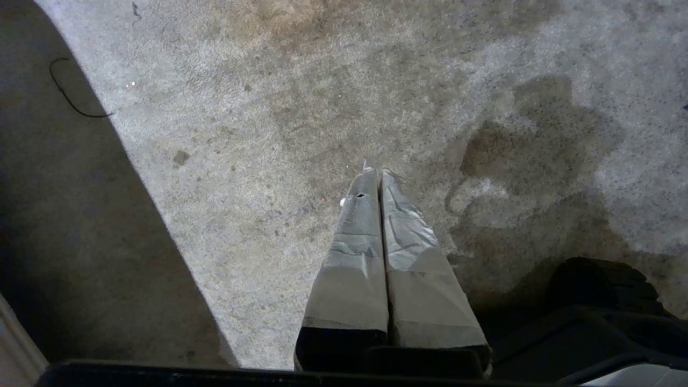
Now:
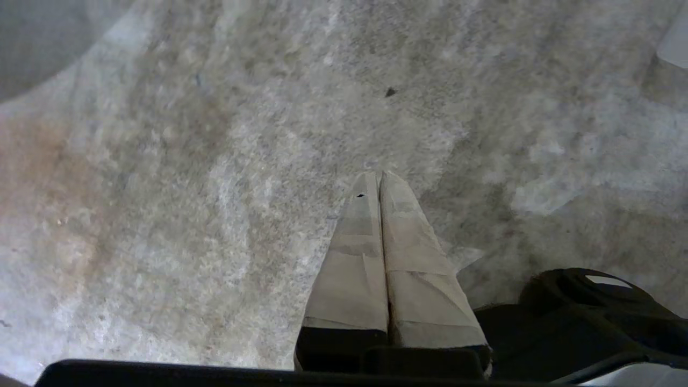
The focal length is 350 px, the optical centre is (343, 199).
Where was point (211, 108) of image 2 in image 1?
[343, 67]
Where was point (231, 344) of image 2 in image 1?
[280, 309]
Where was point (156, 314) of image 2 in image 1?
[212, 262]
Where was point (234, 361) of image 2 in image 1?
[277, 327]
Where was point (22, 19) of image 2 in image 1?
out of view
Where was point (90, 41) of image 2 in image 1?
out of view
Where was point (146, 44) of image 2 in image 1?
out of view
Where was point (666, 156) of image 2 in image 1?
out of view
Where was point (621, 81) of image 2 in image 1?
out of view
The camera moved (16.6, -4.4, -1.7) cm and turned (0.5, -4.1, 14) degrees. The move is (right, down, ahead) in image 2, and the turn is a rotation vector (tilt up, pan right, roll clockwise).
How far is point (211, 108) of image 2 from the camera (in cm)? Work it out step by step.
In image 1: (343, 67)
Lens distortion: small
Without the rotation = (343, 67) rotated by (-0.5, 4.1, -14) degrees = (336, 71)
Shift in x = 336 − 211 = 125 px
Pixels from centre = 336 − 343 = -7 px
Depth = (focal length × move right − pixels from centre × move ahead) ÷ shift = (350 × 16.6 − (-7) × (-1.7)) ÷ 125 = (5810 − 11.9) ÷ 125 = 5798.1 ÷ 125 = 46.4 cm
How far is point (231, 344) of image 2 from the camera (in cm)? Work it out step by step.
In image 1: (280, 309)
Lens distortion: small
Without the rotation = (280, 309) rotated by (-0.5, 4.1, -14) degrees = (334, 320)
Shift in x = 334 − 231 = 103 px
Pixels from centre = 334 − 343 = -9 px
Depth = (focal length × move right − pixels from centre × move ahead) ÷ shift = (350 × 16.6 − (-9) × (-1.7)) ÷ 103 = (5810 − 15.3) ÷ 103 = 5794.7 ÷ 103 = 56.3 cm
